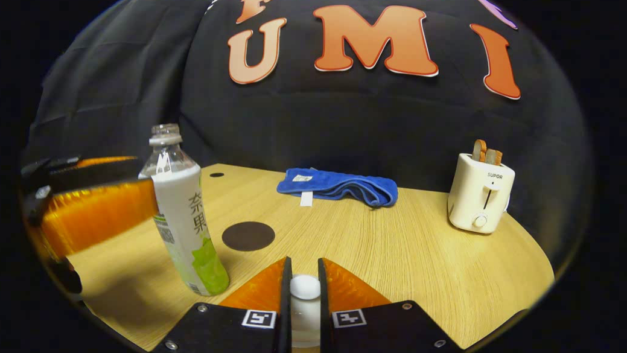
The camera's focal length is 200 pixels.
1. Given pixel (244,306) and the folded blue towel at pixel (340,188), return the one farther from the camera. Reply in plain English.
The folded blue towel at pixel (340,188) is the farther one.
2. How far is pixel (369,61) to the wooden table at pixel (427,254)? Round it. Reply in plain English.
About 54 cm apart.
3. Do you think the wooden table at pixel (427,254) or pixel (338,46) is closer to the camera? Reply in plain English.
It looks like the wooden table at pixel (427,254) is nearer.
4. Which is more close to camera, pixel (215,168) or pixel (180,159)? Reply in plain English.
Pretty sure it's pixel (180,159).
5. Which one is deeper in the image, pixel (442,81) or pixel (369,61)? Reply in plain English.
It's pixel (369,61).
